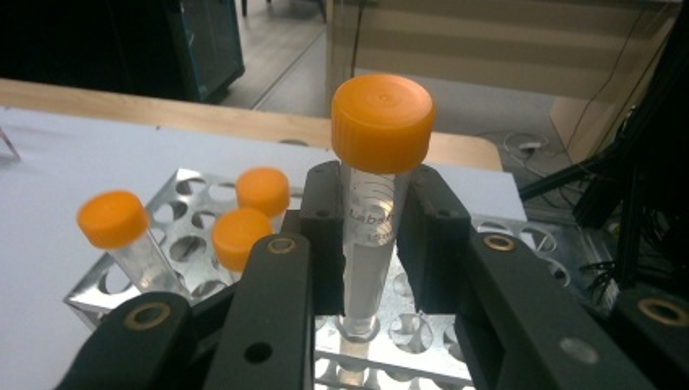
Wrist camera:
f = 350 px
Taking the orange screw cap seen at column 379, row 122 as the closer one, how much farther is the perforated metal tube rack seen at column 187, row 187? With the orange screw cap seen at column 379, row 122 set to zero depth, the perforated metal tube rack seen at column 187, row 187 sits at 15.7 cm.
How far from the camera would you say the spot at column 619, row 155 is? The distance from the camera to the spot at column 619, row 155 is 109.8 cm.
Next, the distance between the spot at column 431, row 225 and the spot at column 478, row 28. Taking depth into account, the spot at column 431, row 225 and the spot at column 478, row 28 are 143.0 cm apart.
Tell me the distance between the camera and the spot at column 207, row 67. The camera's distance to the spot at column 207, row 67 comes out to 166.7 cm.
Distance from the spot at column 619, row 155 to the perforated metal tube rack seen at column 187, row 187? A string stretched from the perforated metal tube rack seen at column 187, row 187 to the spot at column 619, row 155 would measure 130.8 cm.
